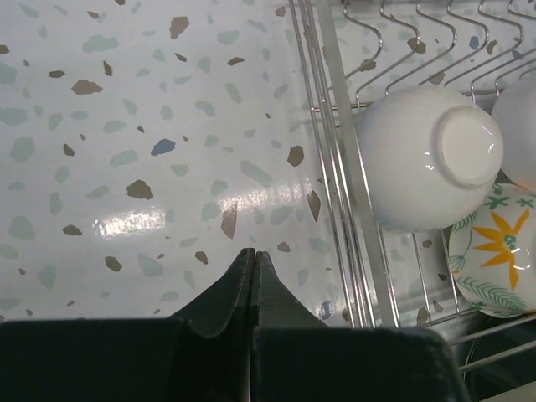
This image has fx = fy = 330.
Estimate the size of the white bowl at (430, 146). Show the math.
True size ≈ 10.3 cm
Edge pixels: (418, 87), (448, 225)
Size in the image = sqrt((448 - 418)^2 + (225 - 87)^2) = 141 px
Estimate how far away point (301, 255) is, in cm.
28.1
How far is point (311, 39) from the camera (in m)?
0.30
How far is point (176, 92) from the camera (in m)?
0.27
